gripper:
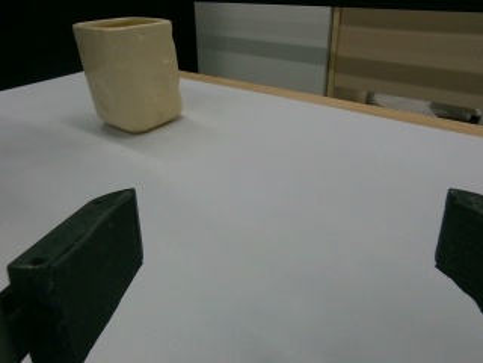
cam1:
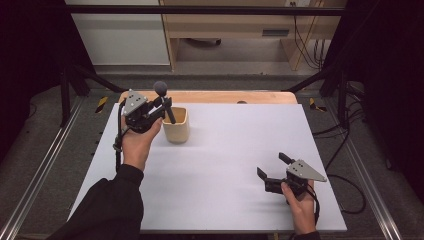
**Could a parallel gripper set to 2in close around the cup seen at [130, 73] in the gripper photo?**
Nope.

